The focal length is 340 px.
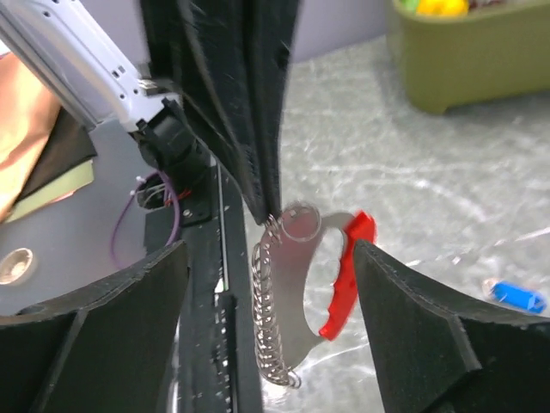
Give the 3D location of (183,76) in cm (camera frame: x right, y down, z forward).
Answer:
(-4.7, -6.2, 16.3)

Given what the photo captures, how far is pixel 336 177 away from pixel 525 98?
320 millimetres

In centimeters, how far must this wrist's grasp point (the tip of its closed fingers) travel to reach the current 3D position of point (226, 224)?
37.9

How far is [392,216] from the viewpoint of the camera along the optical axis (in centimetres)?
45.7

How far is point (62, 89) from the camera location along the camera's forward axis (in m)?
0.692

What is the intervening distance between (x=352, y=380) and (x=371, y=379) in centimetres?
2.0

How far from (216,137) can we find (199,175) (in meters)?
0.395

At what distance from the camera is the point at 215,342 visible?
41.3 cm

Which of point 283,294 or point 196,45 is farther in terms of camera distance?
point 283,294

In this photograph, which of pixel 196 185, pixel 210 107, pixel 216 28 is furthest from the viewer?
pixel 196 185

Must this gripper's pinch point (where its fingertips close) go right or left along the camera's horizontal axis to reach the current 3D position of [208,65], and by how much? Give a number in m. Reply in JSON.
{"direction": "left", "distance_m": 0.024}

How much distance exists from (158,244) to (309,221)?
38.9 centimetres

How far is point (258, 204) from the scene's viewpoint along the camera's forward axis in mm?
170

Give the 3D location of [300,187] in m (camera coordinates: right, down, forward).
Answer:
(0.030, -0.027, 0.526)

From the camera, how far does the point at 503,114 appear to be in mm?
514

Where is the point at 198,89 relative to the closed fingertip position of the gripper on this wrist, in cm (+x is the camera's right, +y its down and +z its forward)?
(-3.7, -7.7, 2.0)

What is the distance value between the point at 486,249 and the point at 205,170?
0.428 m

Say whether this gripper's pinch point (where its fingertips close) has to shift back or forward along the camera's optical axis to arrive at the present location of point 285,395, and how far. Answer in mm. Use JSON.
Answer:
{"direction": "forward", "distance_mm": 212}

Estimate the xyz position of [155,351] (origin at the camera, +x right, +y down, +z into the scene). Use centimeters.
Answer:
(-4.1, 4.8, 11.0)

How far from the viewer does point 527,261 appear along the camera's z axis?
382 millimetres

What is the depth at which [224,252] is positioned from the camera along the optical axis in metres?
0.489

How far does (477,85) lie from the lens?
486mm

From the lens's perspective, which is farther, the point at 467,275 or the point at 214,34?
the point at 467,275

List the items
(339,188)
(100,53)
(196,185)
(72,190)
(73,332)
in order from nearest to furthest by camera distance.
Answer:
(73,332), (100,53), (339,188), (196,185), (72,190)

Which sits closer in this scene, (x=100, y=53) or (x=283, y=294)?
(x=283, y=294)

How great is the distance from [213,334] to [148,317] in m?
0.343

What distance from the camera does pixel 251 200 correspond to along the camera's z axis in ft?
0.570
